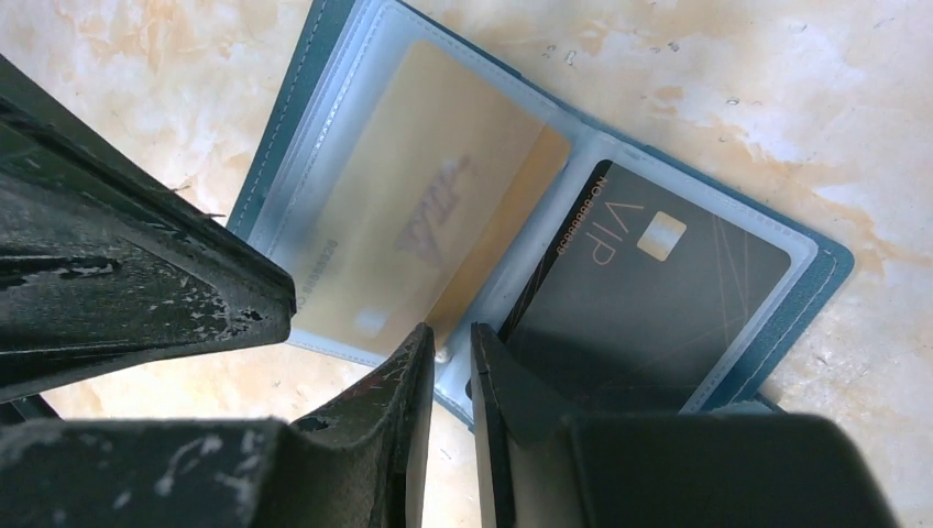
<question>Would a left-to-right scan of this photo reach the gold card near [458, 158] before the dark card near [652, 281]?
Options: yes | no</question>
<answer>yes</answer>
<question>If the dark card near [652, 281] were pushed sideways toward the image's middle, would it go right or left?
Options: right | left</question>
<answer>left</answer>
